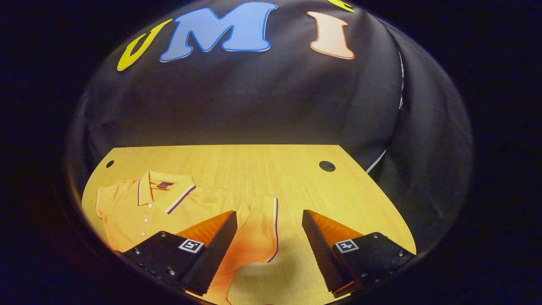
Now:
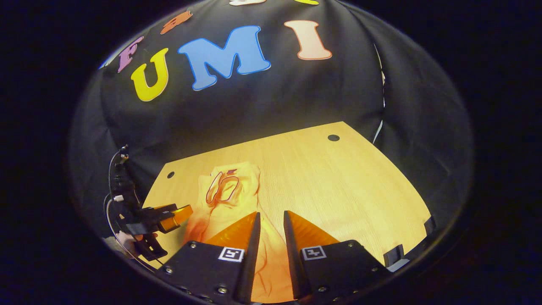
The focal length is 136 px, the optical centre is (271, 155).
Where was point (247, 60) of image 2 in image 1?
[241, 35]
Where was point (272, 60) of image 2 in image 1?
[274, 42]
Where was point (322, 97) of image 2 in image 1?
[323, 106]
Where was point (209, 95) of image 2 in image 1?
[176, 70]
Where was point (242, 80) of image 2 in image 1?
[224, 57]
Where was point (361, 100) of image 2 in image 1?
[369, 122]
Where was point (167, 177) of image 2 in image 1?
[106, 166]
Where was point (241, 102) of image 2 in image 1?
[210, 87]
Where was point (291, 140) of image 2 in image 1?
[263, 157]
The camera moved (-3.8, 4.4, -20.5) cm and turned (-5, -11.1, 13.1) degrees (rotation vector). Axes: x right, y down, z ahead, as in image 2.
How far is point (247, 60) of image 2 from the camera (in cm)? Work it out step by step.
Match in image 1: (241, 35)
Lens distortion: too large to triangulate
Depth by eye ≈ 43.3 cm
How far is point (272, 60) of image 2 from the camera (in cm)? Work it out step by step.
Match in image 1: (274, 42)
Lens distortion: too large to triangulate
Depth by eye ≈ 44.6 cm
